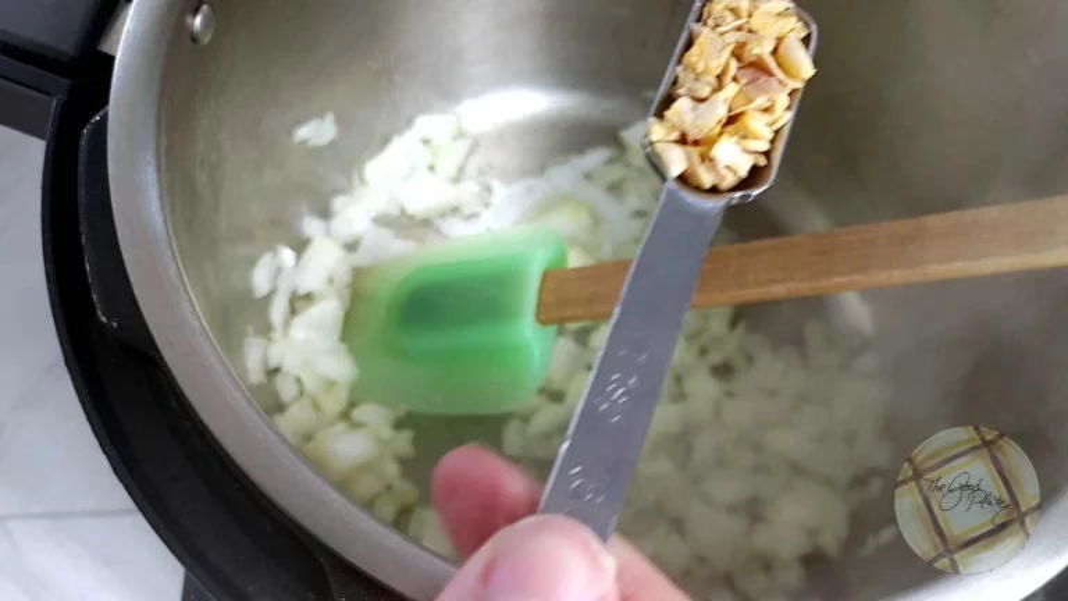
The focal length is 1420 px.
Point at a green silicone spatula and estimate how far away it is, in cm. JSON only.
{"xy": [455, 326], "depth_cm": 42.8}
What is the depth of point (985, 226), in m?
0.346
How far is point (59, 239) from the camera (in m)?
0.369
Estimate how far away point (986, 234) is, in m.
0.345
